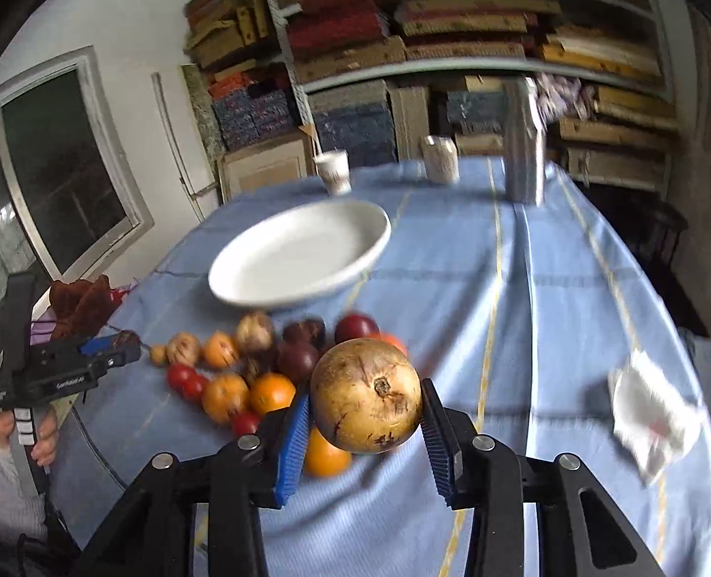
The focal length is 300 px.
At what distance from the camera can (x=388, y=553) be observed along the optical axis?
121mm

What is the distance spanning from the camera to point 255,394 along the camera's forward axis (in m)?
0.206

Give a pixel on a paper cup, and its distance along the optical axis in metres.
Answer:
(334, 172), 0.592 metres

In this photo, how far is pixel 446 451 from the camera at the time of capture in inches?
2.70

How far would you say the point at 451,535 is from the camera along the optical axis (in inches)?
4.82

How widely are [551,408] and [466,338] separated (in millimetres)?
94

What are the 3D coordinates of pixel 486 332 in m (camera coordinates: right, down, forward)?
(0.114, 0.037, 0.240)

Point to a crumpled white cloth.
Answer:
(654, 424)

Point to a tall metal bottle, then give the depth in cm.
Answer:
[526,146], 36.3 cm

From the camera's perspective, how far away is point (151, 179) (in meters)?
1.214

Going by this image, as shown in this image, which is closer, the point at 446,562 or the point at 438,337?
the point at 446,562

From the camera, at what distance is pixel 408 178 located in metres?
0.603

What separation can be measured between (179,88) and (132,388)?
67.65 inches

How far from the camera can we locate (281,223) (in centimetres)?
48.5

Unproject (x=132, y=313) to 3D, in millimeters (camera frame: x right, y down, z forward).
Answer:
(-411, 37, 435)

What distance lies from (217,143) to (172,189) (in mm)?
437

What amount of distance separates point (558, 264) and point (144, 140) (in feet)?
5.711

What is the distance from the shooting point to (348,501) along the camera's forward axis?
0.151 meters

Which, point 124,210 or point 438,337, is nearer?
point 438,337

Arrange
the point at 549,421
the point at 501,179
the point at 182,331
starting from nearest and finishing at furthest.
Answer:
the point at 549,421 → the point at 182,331 → the point at 501,179
